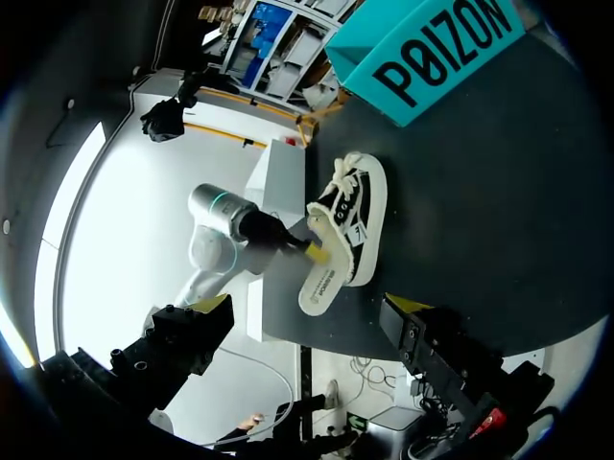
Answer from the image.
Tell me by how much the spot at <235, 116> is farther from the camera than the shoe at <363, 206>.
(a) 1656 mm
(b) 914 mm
(a) 1656 mm
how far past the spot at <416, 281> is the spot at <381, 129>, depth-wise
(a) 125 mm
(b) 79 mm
(a) 125 mm
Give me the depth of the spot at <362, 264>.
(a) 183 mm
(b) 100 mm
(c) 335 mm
(c) 335 mm
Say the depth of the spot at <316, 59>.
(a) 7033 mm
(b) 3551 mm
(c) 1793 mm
(c) 1793 mm
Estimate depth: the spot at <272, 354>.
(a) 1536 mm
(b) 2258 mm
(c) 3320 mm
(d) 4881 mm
(a) 1536 mm
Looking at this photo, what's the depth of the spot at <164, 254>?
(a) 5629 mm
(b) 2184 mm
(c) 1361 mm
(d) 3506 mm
(c) 1361 mm
